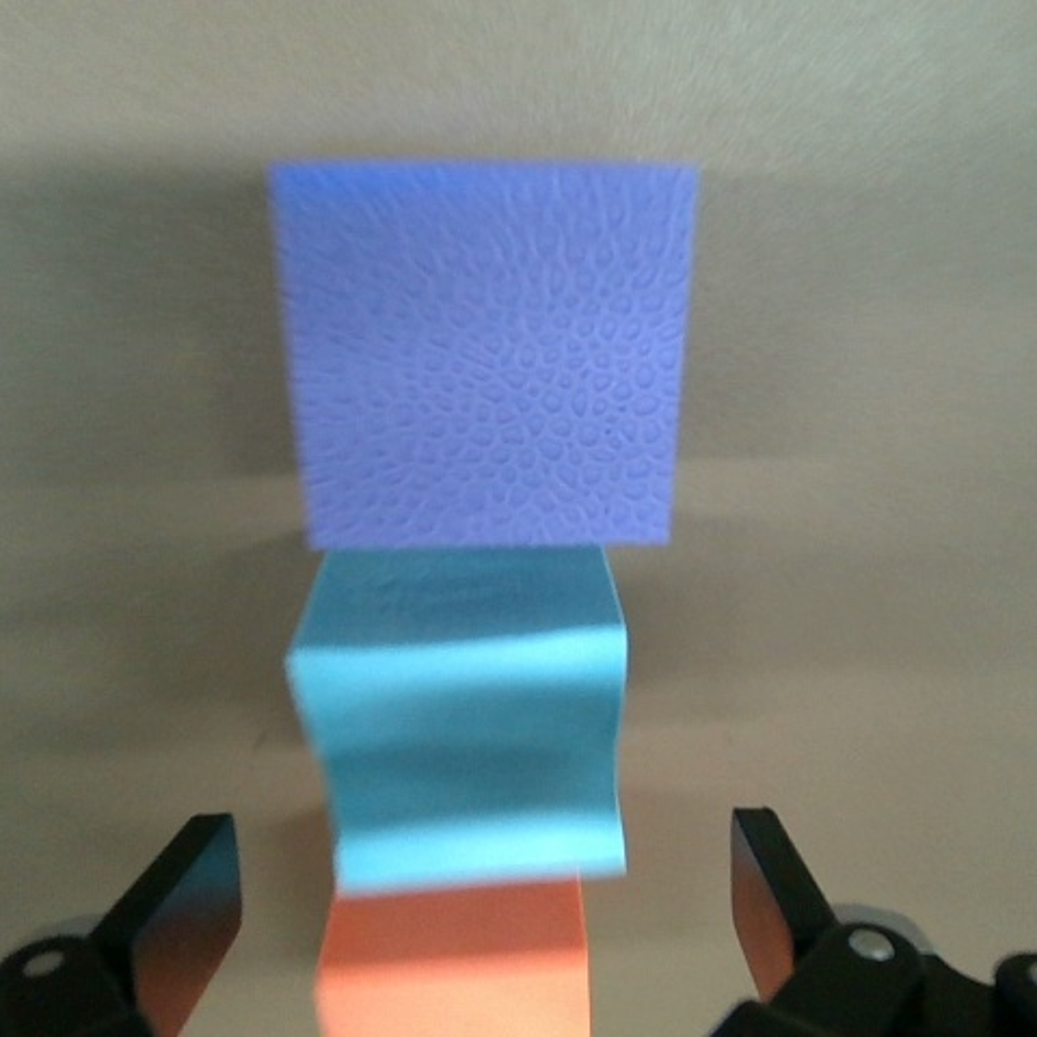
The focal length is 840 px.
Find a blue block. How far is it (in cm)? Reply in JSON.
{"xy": [456, 675], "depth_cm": 13.6}
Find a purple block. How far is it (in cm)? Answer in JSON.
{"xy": [485, 312], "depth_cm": 12.8}
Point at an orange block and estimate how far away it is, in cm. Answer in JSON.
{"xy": [480, 960], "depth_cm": 19.4}
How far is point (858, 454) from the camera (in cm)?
20.6
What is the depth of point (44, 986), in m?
0.099
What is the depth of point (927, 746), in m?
0.247
